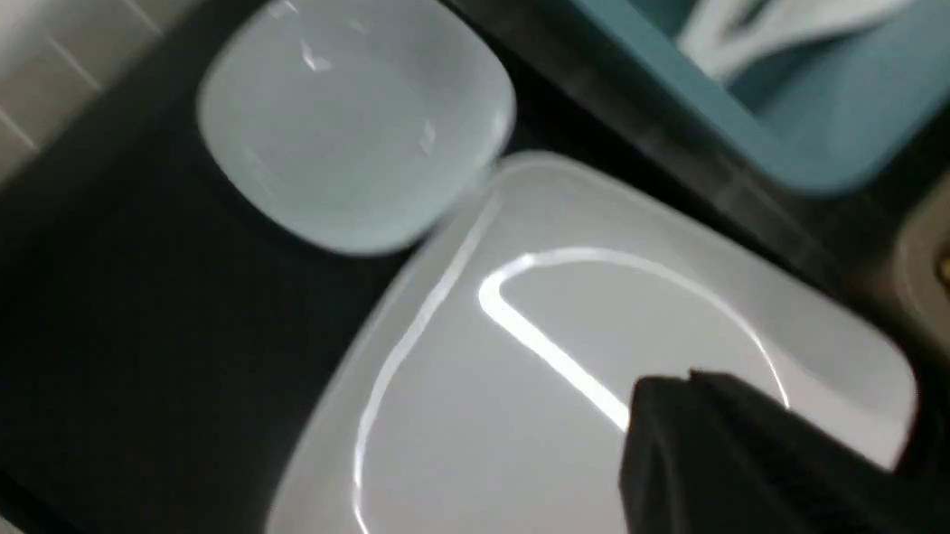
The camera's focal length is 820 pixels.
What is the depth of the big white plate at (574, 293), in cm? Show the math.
Physical span ~ 24.5 cm
Edges: (355, 344), (891, 344)
Span in pixels = 891 - 355 = 536 px
Distance from the camera = focal length * physical span / span in pixels = 820 * 24.5 / 536 = 37.5 cm
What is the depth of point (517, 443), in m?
0.372
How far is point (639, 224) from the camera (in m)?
0.381
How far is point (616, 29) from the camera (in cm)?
32.1
